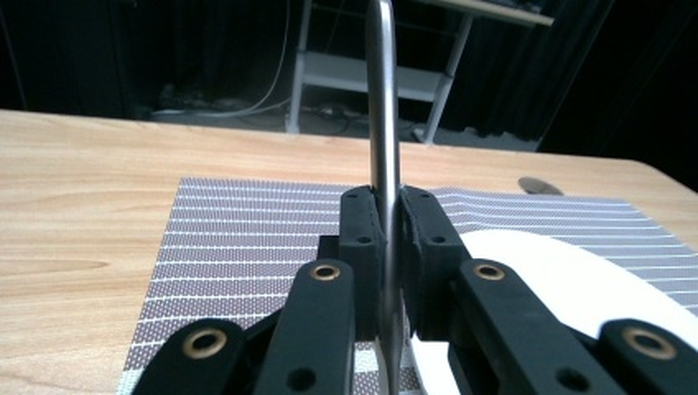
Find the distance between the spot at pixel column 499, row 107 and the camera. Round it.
2.22 m
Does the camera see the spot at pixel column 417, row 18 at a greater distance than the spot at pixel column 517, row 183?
yep
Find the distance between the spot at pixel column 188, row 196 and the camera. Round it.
0.25 m
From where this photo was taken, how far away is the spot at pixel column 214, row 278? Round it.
0.20 m
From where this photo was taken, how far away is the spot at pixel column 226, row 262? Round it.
0.21 m
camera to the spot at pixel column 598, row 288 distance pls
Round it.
0.25 m
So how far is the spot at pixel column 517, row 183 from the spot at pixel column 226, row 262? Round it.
0.30 m
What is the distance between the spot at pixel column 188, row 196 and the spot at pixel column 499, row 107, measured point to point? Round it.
2.30 m
